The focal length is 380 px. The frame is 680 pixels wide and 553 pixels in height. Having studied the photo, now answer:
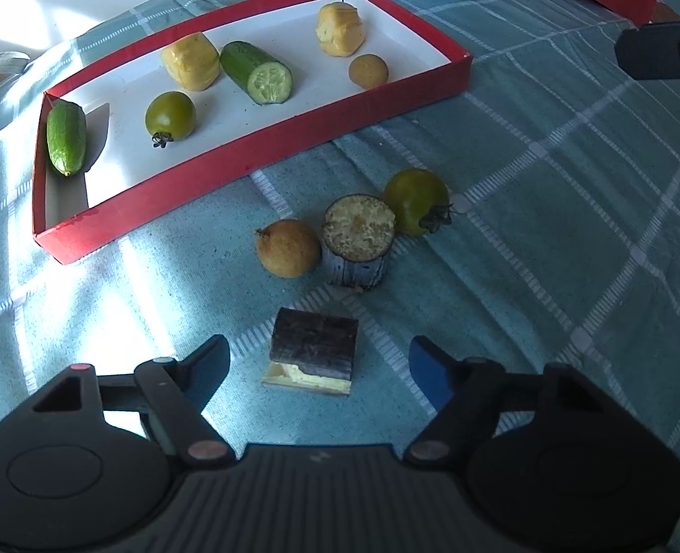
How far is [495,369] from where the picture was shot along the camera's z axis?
0.313 ft

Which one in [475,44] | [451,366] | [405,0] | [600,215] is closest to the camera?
[451,366]

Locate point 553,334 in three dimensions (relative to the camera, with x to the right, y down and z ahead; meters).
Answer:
(0.113, 0.032, 0.177)

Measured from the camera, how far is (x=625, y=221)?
0.693ft

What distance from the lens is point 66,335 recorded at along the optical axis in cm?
17.0

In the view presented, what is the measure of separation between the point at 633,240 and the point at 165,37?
1.350ft

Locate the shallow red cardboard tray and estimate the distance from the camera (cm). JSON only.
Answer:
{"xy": [382, 95], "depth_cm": 21.4}

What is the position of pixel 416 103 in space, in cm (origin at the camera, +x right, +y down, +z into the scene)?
(5.4, -11.9, 24.1)

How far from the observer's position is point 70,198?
8.18 inches

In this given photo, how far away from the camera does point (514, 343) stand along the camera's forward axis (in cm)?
17.5

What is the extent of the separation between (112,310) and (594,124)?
1.269ft

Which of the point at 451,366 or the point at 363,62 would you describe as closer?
the point at 451,366

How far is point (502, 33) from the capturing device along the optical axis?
0.319m

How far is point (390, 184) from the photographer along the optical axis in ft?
0.615

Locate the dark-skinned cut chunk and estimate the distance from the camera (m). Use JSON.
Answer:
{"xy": [313, 352], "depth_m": 0.141}

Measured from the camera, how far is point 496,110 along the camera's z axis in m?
0.256

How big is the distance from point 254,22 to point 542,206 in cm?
29.6

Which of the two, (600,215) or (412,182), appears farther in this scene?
(600,215)

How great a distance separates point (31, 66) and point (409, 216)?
519mm
